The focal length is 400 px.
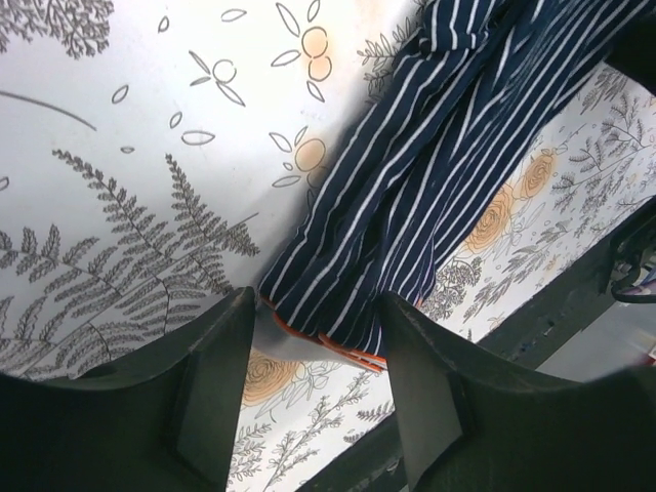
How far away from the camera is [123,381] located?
65 millimetres

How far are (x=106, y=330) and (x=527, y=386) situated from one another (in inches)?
4.99

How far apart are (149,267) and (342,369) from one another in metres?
0.123

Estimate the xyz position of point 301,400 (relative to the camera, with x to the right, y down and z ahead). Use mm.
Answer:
(-9, 79, 210)

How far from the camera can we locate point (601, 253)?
0.347 metres

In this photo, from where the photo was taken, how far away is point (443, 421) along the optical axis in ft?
0.250

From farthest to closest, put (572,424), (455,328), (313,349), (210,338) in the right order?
1. (455,328)
2. (313,349)
3. (210,338)
4. (572,424)

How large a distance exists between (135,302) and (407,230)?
103 mm

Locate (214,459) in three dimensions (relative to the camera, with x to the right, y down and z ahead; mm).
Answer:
(-26, 53, 100)

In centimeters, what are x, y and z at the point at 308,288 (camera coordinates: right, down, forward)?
(-0.4, 1.5, 15.2)

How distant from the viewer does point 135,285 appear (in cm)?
13.2

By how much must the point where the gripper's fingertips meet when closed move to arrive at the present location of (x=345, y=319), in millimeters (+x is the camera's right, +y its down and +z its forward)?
(12, 9, 8)

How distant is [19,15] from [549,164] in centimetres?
25.0

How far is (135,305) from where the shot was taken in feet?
0.445

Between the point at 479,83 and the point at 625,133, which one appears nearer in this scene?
the point at 479,83

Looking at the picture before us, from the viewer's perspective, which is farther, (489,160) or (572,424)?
(489,160)

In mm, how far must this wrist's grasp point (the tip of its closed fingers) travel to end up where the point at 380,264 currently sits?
29

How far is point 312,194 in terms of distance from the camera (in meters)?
0.154

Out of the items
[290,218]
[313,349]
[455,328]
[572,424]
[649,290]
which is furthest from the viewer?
[649,290]

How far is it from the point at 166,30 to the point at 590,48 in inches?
6.78

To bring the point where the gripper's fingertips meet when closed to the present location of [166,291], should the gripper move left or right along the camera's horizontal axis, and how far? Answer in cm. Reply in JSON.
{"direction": "left", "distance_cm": 5.2}

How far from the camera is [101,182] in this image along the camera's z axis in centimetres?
11.3

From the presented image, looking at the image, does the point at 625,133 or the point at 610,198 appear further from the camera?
the point at 610,198

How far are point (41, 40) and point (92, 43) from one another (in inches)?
0.42

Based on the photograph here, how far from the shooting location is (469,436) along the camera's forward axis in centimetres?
6.3

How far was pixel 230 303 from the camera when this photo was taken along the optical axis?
0.124 meters

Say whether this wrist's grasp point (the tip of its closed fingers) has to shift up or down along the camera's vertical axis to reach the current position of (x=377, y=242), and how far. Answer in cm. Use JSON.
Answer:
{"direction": "up", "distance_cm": 2.1}
